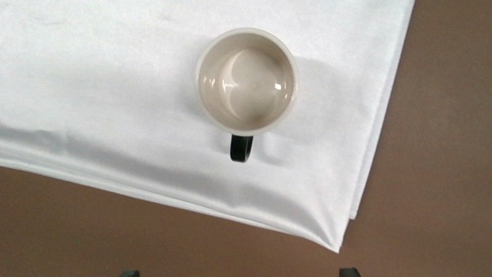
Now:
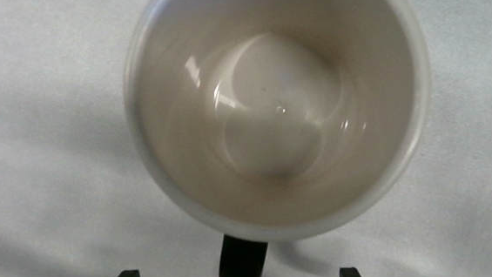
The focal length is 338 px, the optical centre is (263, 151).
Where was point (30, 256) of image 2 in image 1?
[136, 162]
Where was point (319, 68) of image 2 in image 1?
[273, 65]
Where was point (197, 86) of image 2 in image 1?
[215, 76]
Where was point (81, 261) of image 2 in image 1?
[161, 164]
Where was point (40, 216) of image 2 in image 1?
[139, 143]
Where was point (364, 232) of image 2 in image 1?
[297, 143]
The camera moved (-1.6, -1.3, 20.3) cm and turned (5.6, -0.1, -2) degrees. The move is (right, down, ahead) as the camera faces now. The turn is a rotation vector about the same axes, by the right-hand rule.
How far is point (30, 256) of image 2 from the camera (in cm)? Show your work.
In image 1: (136, 162)
Lens distortion: small
Corrected for the turn = (136, 162) rotated by (-5.6, 0.1, 2) degrees = (135, 191)
Shift in x = 135 - 30 = 105 px
Pixels from centre = 135 - 263 = -128 px
Depth = (focal length * move right - pixels from centre * move ahead) / shift = (338 * (-1.6) - (-128) * 20.3) / 105 = (-540.8 - (-2598.4)) / 105 = 2057.6 / 105 = 19.6 cm
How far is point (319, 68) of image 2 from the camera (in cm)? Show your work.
In image 1: (273, 65)
Lens distortion: small
Corrected for the turn = (273, 65) rotated by (-5.6, 0.1, 2) degrees = (276, 100)
Shift in x = 276 - 319 = -43 px
Pixels from centre = 276 - 263 = 13 px
Depth = (focal length * move right - pixels from centre * move ahead) / shift = (338 * (-1.6) - 13 * 20.3) / (-43) = (-540.8 - 263.9) / (-43) = -804.7 / (-43) = 18.7 cm
